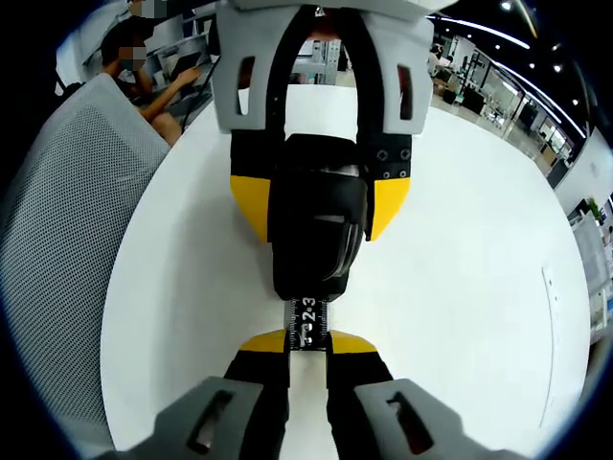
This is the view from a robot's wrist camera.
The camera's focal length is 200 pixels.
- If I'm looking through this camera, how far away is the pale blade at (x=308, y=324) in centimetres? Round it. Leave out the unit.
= 12
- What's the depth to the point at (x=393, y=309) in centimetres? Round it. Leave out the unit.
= 13
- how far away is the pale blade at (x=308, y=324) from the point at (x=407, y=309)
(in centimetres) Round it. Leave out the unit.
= 7
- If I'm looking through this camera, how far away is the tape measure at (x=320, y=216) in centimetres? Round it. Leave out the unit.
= 8
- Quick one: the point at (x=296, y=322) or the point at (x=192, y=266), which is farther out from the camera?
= point at (x=192, y=266)
